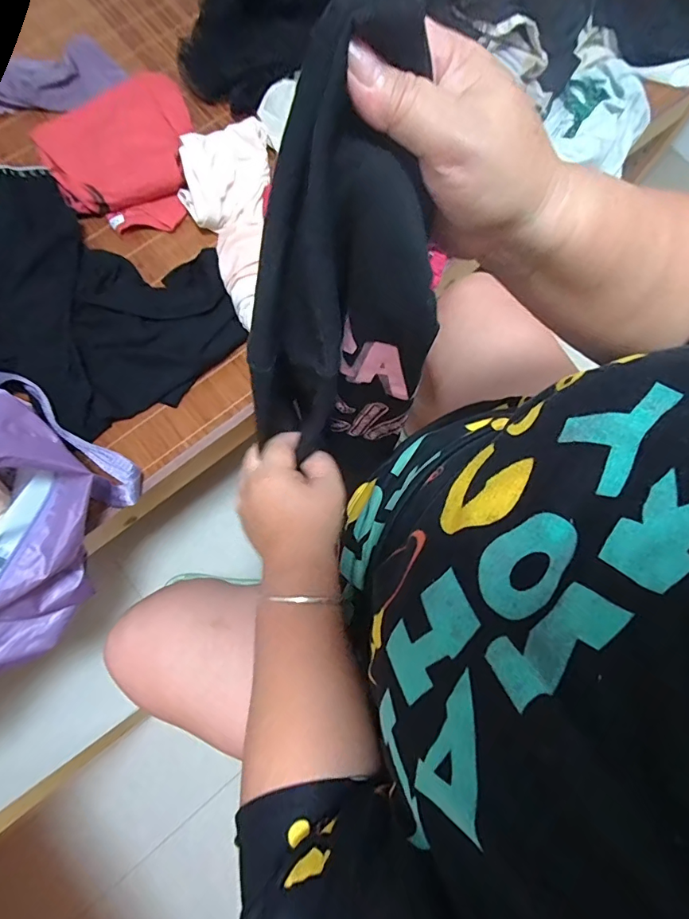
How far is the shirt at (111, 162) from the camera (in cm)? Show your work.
Opposite edges: (32, 132), (192, 131)
Real span ≈ 26.0 cm
Apparent span = √((192 - 32)² + (132 - 131)²) = 160 px
Focal length ≈ 470 px
Depth = focal length · real span / apparent span = 470 · 26.0 / 160 = 76.4 cm
